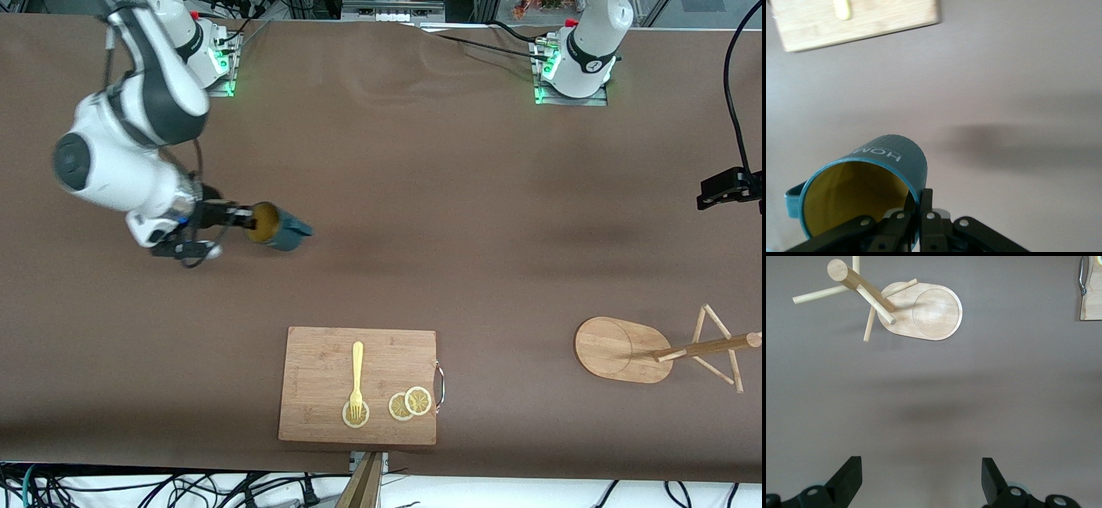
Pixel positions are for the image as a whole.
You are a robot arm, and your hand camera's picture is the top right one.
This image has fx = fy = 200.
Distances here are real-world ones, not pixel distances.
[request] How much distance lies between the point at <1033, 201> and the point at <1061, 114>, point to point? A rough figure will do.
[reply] 16cm.
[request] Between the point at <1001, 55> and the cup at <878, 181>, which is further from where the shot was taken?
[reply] The point at <1001, 55>.
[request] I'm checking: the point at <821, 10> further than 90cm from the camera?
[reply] No.
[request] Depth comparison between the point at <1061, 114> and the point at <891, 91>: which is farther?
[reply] The point at <891, 91>.
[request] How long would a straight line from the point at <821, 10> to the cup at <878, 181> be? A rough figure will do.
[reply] 33cm.
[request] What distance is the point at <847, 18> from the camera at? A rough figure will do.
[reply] 35cm.
